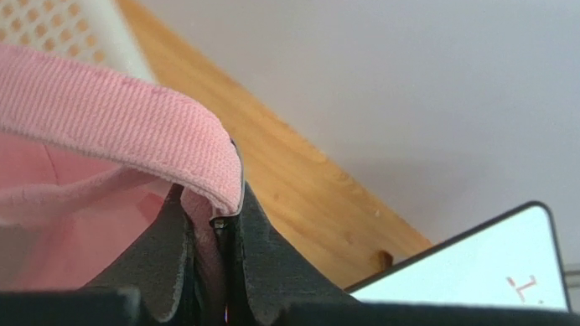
What's the depth to the spot at (x=245, y=47)?
a: 109.9 centimetres b: 25.5 centimetres c: 52.9 centimetres
Answer: c
Compare the depth of the spot at (x=244, y=150) and the spot at (x=530, y=188); which is closer to the camera?
a: the spot at (x=244, y=150) b: the spot at (x=530, y=188)
Answer: a
what depth is the spot at (x=546, y=61) at
a: 53.0 centimetres b: 208.6 centimetres c: 105.1 centimetres
Answer: a
Estimate the camera's range to the spot at (x=398, y=253).
a: 17.0 centimetres b: 80.9 centimetres c: 37.1 centimetres d: 176.3 centimetres
Answer: b
At what distance from the camera does the spot at (x=490, y=127) appear?
a: 62.8 centimetres b: 90.0 centimetres
Answer: a
Could you estimate how far the spot at (x=523, y=155) is from the camera?
a: 67.3 centimetres b: 33.4 centimetres
Answer: a
